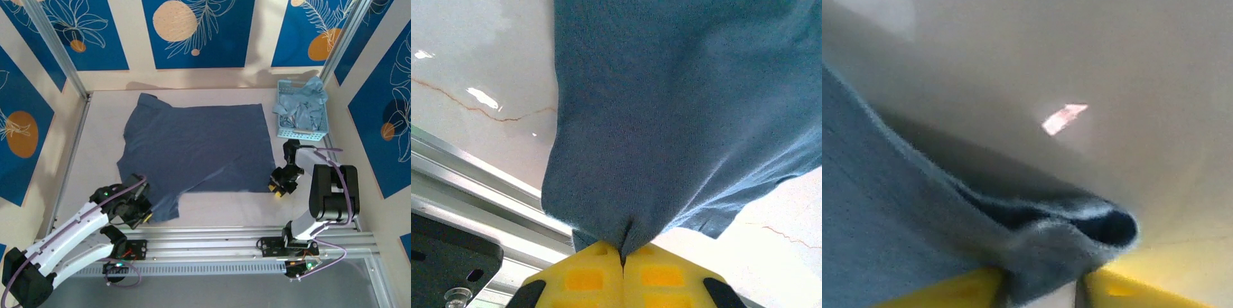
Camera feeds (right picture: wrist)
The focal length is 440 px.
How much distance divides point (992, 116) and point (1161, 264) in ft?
0.159

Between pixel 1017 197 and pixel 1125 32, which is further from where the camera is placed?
pixel 1017 197

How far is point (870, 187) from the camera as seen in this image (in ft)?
0.246

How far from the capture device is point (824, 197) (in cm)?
7.8

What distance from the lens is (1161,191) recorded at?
2.92 inches

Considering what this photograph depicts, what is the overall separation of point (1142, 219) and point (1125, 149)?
18 millimetres

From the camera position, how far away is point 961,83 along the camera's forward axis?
6.2cm

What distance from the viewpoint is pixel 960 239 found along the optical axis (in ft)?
0.262

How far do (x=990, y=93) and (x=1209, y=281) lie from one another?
0.063 meters

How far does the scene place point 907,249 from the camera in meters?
0.085

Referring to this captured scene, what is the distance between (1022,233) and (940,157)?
0.062 feet

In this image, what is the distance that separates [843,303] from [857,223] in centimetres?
2.9

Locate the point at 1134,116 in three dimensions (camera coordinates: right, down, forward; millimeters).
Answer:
(16, -5, 64)

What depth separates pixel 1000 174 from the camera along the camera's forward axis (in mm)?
74

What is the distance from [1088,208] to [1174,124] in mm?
21

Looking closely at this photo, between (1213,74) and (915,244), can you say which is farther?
(915,244)

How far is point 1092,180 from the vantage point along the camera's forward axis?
2.88 inches

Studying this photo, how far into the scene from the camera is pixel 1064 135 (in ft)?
0.220

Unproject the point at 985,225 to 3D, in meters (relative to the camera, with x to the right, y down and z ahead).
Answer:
(-0.007, 0.012, 0.076)

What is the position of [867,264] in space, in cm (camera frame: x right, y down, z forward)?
(-3.2, 2.2, 8.9)
